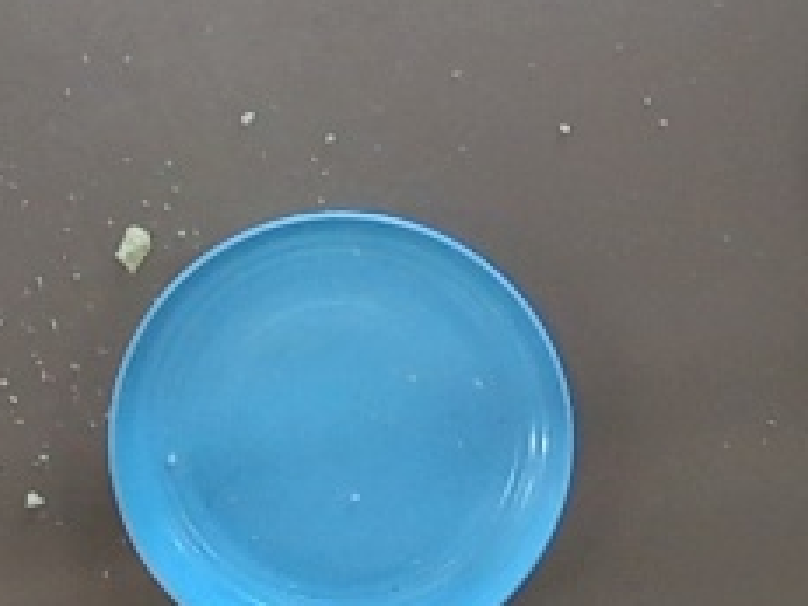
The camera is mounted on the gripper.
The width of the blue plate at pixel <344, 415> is 196 mm.
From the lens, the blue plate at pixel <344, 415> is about 592 mm away.
